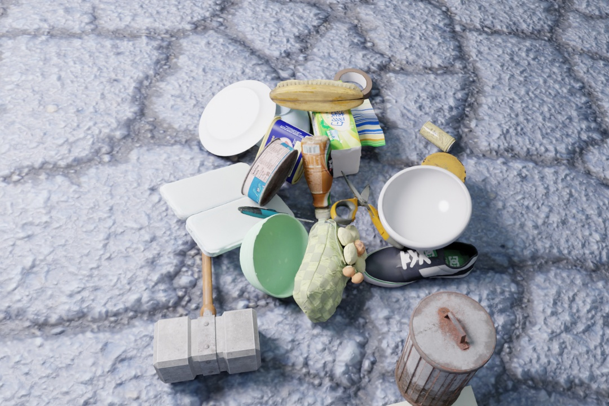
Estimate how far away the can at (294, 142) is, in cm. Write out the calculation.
Edges: (311, 135), (286, 180)
Real size across the view: about 10.8 cm
Size in the image = sqrt((311 - 286)^2 + (180 - 135)^2) = 51 px
Focal length: about 520 px
Depth = focal length * real size / size in the image = 520 * 10.8 / 51 = 110.1 cm
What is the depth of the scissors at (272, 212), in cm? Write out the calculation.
Edges: (240, 212), (314, 220)
Real size across the view: about 14.4 cm
Size in the image = sqrt((314 - 240)^2 + (220 - 212)^2) = 74 px
Depth = focal length * real size / size in the image = 520 * 14.4 / 74 = 101.2 cm
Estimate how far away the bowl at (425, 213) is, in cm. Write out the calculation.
Edges: (377, 207), (472, 207)
Real size across the view: about 18.3 cm
Size in the image = 472 - 377 = 95 px
Depth = focal length * real size / size in the image = 520 * 18.3 / 95 = 100.2 cm
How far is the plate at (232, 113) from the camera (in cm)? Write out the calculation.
Edges: (200, 117), (274, 117)
Real size across the view: about 15.8 cm
Size in the image = 274 - 200 = 74 px
Depth = focal length * real size / size in the image = 520 * 15.8 / 74 = 111.0 cm
